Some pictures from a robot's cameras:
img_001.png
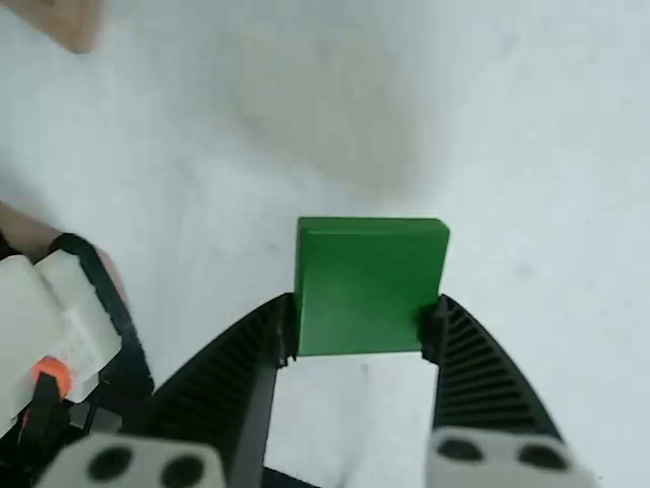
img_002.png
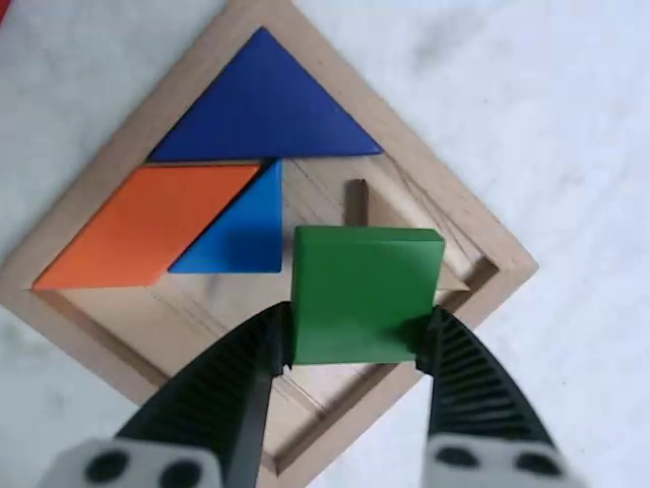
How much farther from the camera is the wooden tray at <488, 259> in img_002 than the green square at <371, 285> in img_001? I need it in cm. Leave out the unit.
3.2

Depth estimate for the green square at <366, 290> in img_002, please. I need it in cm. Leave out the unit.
11.8

